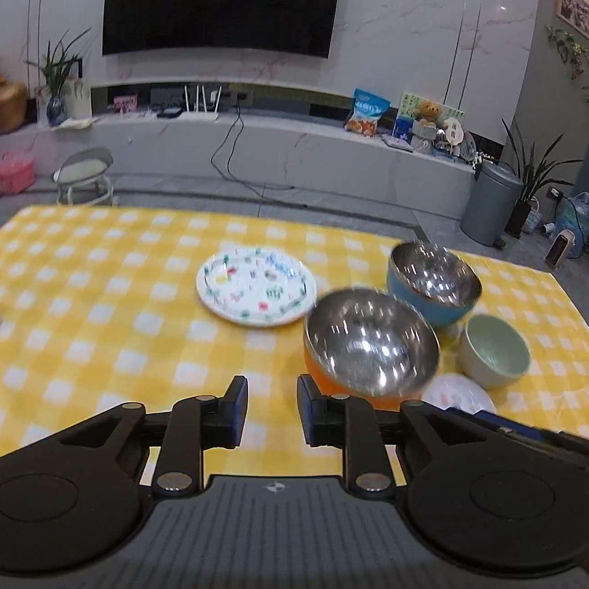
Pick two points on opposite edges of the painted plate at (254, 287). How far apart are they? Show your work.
True size: about 14.3 cm
Edge pixels: (196, 287), (316, 287)
Size in the image = 316 - 196 = 120 px
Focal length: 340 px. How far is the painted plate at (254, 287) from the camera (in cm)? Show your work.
Distance from the camera = focal length * true size / size in the image = 340 * 14.3 / 120 = 40.5 cm
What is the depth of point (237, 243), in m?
0.483
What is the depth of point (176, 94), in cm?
150.3
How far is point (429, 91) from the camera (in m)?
1.410
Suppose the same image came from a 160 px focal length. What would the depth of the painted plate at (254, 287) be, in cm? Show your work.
Distance from the camera = focal length * true size / size in the image = 160 * 14.3 / 120 = 19.1 cm
